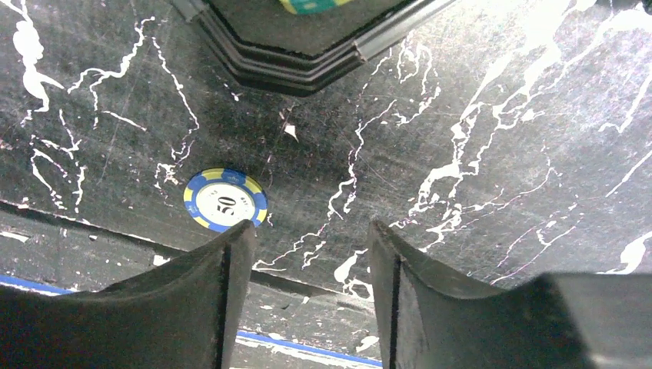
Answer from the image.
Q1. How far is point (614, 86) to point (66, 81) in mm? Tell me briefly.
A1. Point (66, 81) lies at a distance from point (614, 86) of about 211 mm.

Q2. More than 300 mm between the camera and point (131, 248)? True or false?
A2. false

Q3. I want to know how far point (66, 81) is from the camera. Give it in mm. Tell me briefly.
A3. Along the camera's viewing axis, point (66, 81) is 126 mm out.

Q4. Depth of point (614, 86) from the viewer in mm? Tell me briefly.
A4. Point (614, 86) has a depth from the camera of 128 mm.

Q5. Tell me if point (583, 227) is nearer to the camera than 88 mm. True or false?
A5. false

